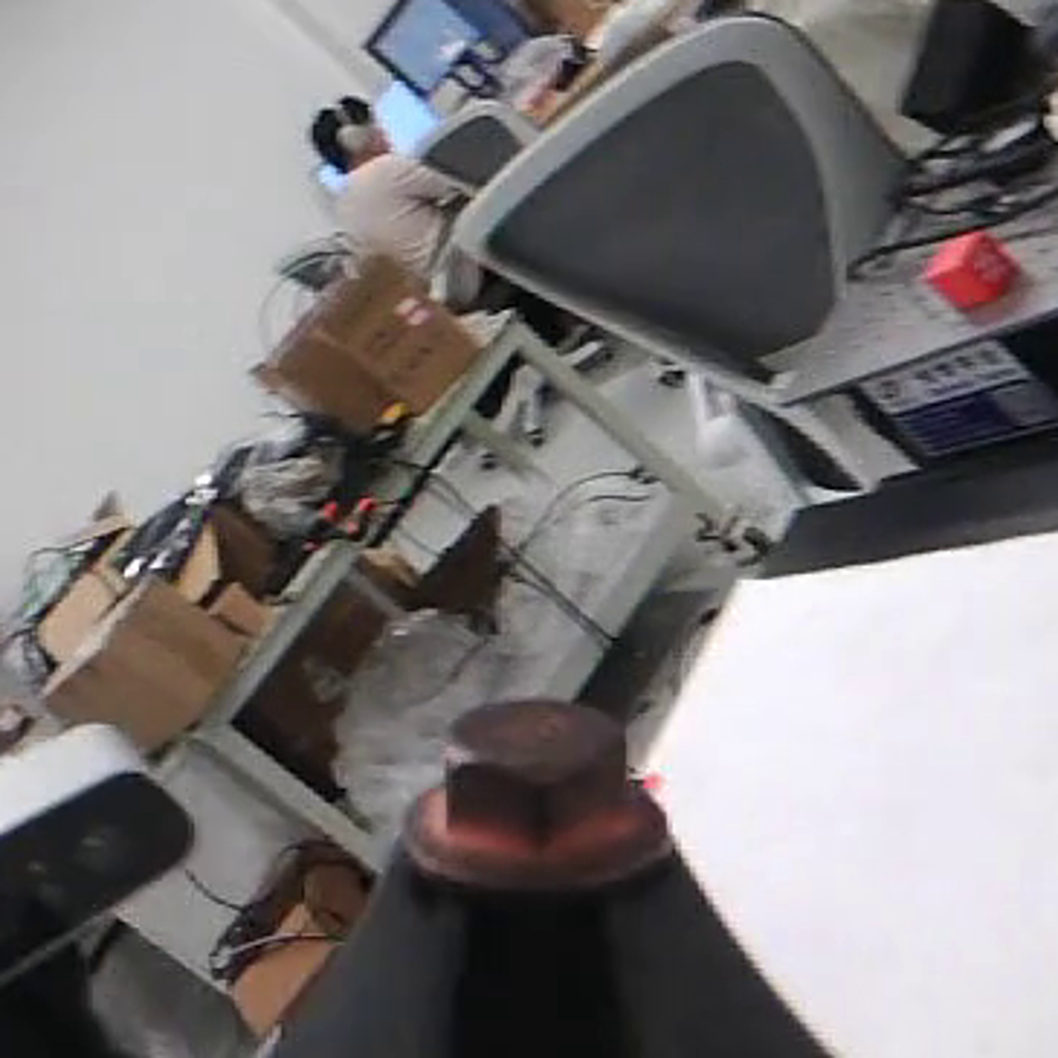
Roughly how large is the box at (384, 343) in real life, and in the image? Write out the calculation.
Actual size ≈ 28.7 cm
Edges: (317, 411), (428, 300)
Apparent size = √((428 - 317)² + (411 - 300)²) = 157 px
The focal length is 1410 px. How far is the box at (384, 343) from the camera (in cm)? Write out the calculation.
Distance = focal length · actual size / apparent size = 1410 · 28.7 / 157 = 257.8 cm
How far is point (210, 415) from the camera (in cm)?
399.4
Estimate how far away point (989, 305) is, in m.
0.797
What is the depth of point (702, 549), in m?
2.666
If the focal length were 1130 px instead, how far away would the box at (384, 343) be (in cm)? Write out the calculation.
Distance = focal length · actual size / apparent size = 1130 · 28.7 / 157 = 206.6 cm
